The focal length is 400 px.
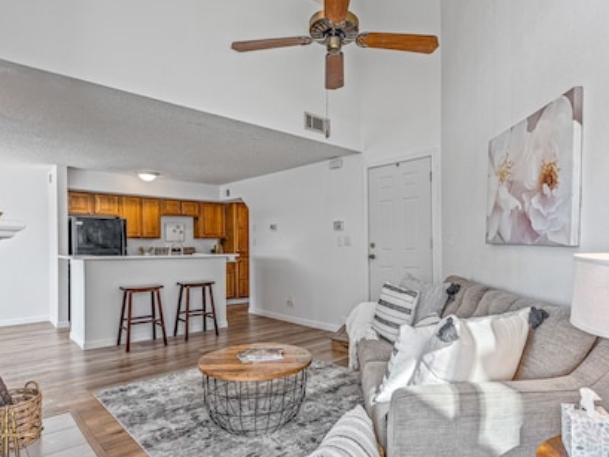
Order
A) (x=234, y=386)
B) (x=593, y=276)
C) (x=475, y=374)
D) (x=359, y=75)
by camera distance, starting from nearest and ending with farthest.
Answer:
1. (x=593, y=276)
2. (x=475, y=374)
3. (x=234, y=386)
4. (x=359, y=75)

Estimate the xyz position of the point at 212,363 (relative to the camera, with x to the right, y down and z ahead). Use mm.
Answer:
(-545, 821, 2388)

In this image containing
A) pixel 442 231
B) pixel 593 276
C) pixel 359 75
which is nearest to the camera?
pixel 593 276

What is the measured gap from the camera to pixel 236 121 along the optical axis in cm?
368

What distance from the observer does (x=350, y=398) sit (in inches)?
110

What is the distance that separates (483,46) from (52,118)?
143 inches

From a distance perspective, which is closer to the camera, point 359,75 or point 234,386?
point 234,386

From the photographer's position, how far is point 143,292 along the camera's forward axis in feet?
15.5

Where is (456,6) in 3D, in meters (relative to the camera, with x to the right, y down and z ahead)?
(1.30, -1.87, 3.37)

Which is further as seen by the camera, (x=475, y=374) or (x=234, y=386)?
(x=234, y=386)

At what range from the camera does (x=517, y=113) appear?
2385 mm

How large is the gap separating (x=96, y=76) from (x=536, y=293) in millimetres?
3215

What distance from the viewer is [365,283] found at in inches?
183

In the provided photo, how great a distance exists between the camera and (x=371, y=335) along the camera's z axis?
301 cm

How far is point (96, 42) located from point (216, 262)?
2946 mm

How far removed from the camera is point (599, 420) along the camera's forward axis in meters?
1.01

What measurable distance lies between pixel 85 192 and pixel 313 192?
3486 mm

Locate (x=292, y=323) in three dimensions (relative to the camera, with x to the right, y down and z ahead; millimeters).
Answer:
(-148, 1377, 5627)

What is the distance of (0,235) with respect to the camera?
1.39 meters

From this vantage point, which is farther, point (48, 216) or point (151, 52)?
point (48, 216)

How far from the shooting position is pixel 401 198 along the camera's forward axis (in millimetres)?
4285

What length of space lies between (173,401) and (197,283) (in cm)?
225

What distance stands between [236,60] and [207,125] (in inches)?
25.2
